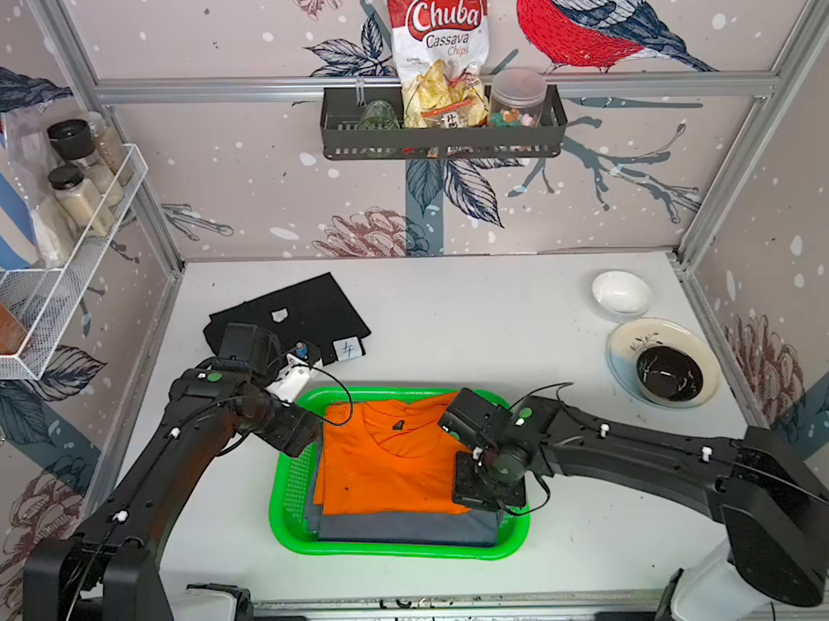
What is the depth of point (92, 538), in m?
0.426
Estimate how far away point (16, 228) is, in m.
0.732
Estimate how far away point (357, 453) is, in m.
0.885
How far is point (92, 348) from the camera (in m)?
0.973
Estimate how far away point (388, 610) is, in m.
0.796
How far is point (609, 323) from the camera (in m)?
1.095
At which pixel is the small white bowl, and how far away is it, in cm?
(618, 292), 112.7 cm
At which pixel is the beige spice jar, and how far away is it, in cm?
(87, 209), 78.4 cm
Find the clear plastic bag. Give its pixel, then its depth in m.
(31, 156), 0.717 m
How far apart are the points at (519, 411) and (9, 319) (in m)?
0.624
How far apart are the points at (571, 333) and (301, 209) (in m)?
0.637
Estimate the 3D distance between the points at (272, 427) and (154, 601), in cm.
31.3
